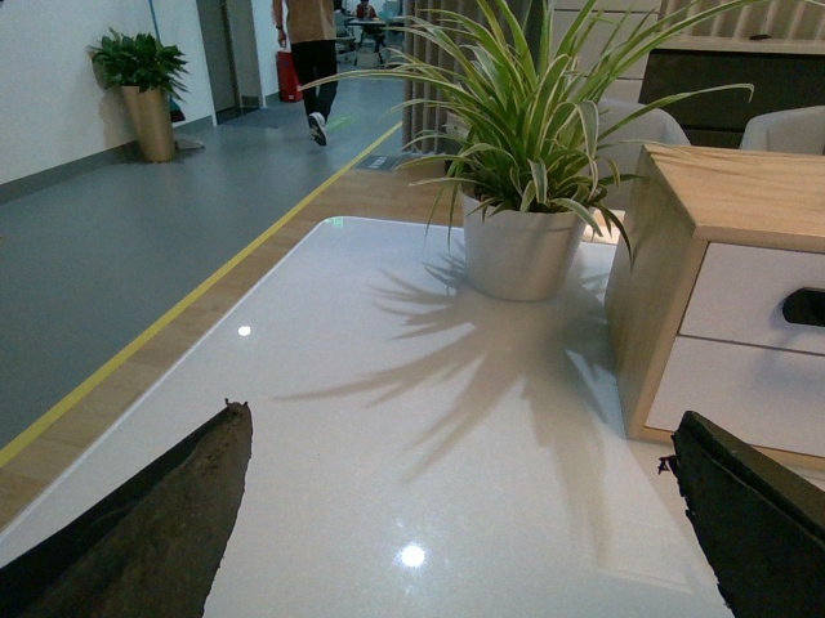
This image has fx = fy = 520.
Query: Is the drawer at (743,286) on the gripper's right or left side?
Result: From the hand's current position, the drawer at (743,286) is to the right.
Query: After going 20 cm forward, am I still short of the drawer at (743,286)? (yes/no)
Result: Yes
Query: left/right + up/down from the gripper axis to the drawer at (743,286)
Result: To center the drawer at (743,286) on the tool axis, the gripper moves 23.7 cm to the right and 10.1 cm down.
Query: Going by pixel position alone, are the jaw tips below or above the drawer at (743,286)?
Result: The jaw tips appear below the drawer at (743,286) in the photo.
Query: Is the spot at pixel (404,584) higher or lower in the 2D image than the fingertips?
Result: In the 2D image, the spot at pixel (404,584) appears lower than the fingertips.
